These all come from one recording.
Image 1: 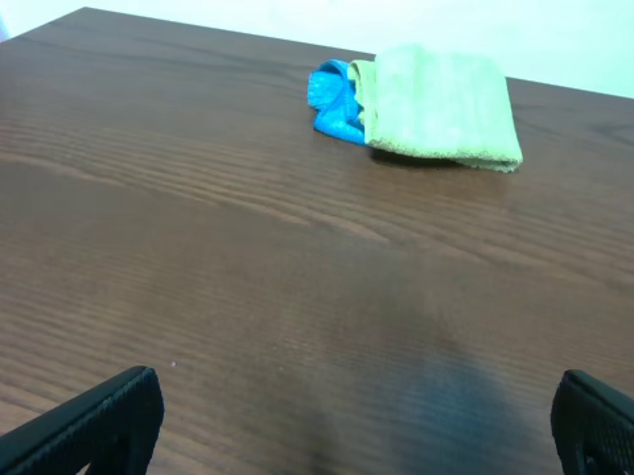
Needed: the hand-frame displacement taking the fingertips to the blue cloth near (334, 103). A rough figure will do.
2 cm left, 1 cm up, 36 cm forward
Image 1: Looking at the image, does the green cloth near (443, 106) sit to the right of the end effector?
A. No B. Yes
B
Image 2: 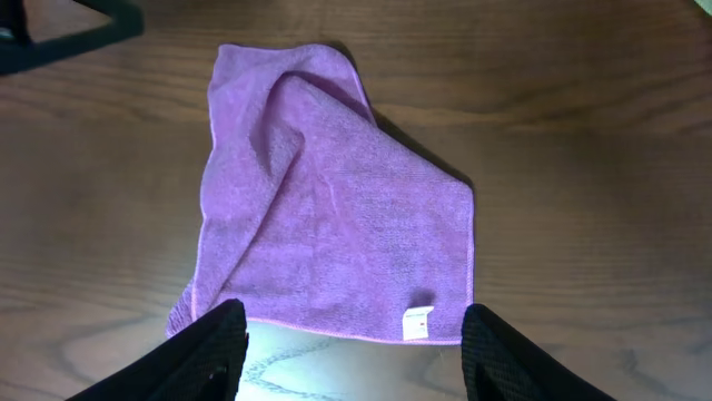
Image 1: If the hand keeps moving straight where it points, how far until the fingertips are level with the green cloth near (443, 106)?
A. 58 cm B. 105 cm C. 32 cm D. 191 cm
C
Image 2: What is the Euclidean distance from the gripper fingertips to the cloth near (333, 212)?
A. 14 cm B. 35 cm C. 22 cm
C
